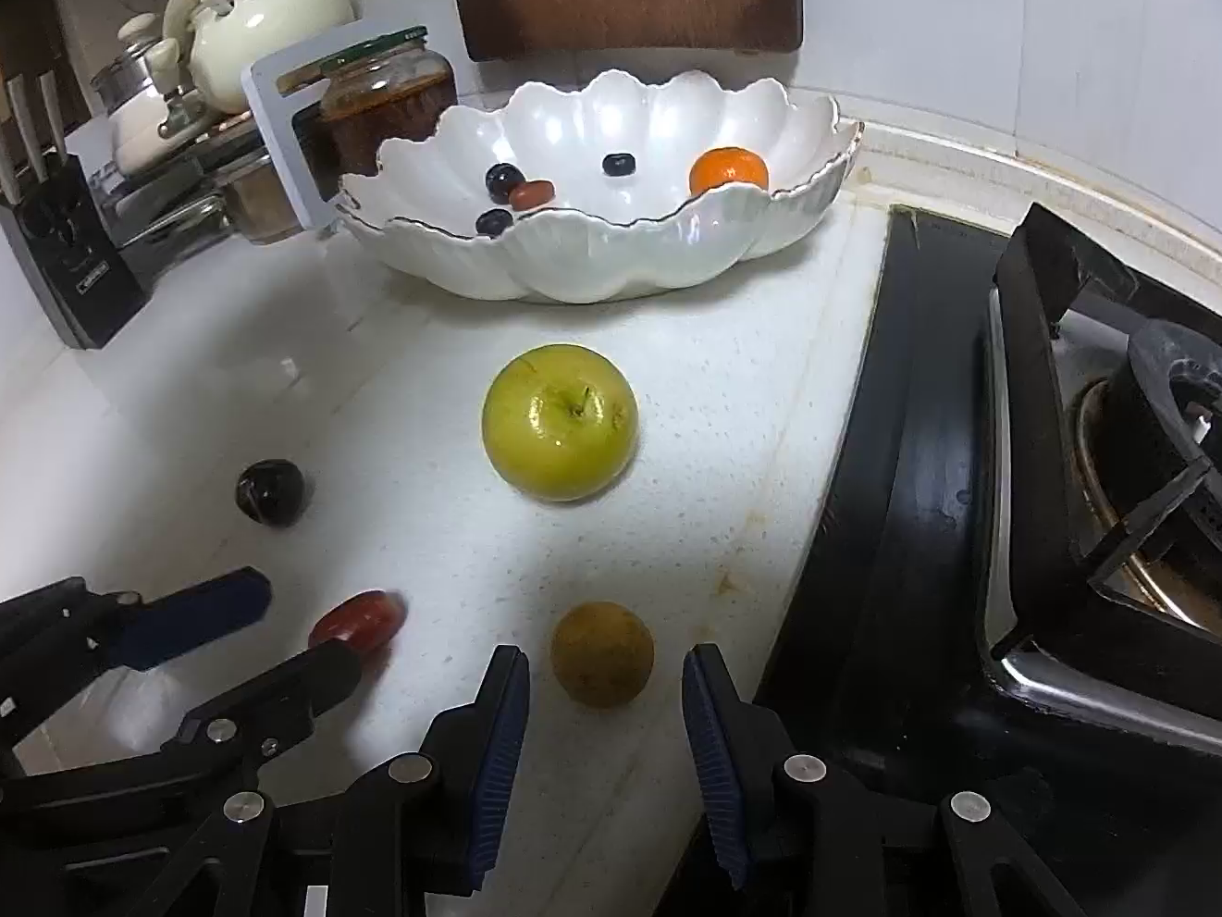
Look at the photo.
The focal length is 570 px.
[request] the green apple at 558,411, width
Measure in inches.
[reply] Best guess: 1.8 in.
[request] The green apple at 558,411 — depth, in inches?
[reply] 6.3 in, roughly.
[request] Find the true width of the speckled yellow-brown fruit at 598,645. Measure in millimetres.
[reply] About 26 mm across.
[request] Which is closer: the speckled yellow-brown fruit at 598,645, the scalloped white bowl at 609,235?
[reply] The speckled yellow-brown fruit.
